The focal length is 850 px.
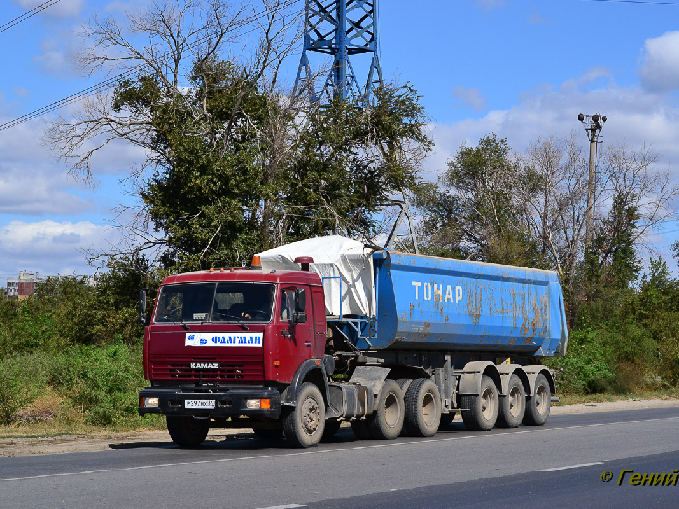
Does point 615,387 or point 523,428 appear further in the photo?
point 615,387

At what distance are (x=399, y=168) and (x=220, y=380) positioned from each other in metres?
17.8

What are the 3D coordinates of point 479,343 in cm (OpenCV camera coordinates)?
(295, 188, 1800)

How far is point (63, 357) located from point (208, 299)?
391 inches

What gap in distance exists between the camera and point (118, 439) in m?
15.7

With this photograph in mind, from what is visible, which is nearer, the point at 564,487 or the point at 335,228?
the point at 564,487

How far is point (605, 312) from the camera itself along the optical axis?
3928cm

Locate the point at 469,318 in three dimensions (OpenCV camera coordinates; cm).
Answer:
(262, 129, 1726)

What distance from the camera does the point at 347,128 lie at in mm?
28629

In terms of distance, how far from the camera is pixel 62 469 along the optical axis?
10591mm

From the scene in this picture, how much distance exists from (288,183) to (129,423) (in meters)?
11.6

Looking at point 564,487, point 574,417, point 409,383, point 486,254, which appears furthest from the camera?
point 486,254

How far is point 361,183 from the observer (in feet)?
97.9

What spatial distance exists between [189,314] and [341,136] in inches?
624

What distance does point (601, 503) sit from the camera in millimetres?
8362

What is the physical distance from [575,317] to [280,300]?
3028cm

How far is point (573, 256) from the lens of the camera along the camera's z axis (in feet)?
144

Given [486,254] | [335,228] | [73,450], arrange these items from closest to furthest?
[73,450]
[335,228]
[486,254]

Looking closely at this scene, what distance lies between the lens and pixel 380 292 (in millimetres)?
15164

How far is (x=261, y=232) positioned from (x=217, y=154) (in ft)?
9.08

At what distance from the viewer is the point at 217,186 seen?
25574 mm

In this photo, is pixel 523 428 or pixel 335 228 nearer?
pixel 523 428

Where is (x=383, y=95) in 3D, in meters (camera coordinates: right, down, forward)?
(1.50, -5.46, 29.27)
